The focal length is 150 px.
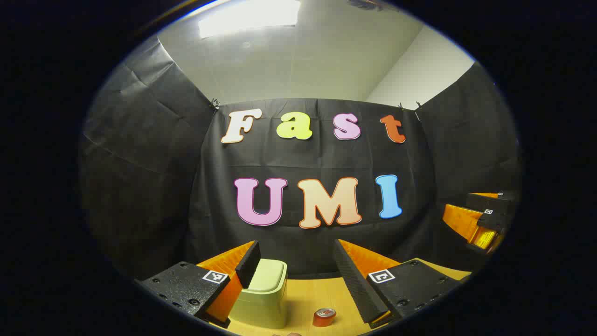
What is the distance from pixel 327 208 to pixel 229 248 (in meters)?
0.620

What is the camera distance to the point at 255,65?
56.53 inches

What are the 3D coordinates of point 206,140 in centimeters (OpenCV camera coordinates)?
(-64.4, -23.0, 87.0)

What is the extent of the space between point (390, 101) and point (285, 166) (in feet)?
5.606

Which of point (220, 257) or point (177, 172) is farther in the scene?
point (177, 172)

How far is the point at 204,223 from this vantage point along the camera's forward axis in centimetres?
70.3

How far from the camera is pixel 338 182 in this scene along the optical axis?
761mm

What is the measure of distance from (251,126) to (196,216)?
2.479 ft

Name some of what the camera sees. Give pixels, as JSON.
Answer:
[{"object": "wooden table", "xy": [322, 298]}, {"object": "red pop can", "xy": [324, 317]}, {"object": "pale green desktop bin", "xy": [263, 294]}]

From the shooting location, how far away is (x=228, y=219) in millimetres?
715

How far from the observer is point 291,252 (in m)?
0.659

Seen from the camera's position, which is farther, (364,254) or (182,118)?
(182,118)

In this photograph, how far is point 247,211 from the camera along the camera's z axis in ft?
2.377

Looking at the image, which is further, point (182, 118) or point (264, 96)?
point (264, 96)

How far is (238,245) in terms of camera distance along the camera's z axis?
67.2 centimetres

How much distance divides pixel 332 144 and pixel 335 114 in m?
0.271

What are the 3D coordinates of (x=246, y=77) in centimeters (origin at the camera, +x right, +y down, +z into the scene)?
(-74.4, -150.2, 165.0)

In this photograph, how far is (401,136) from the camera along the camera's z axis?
793 mm
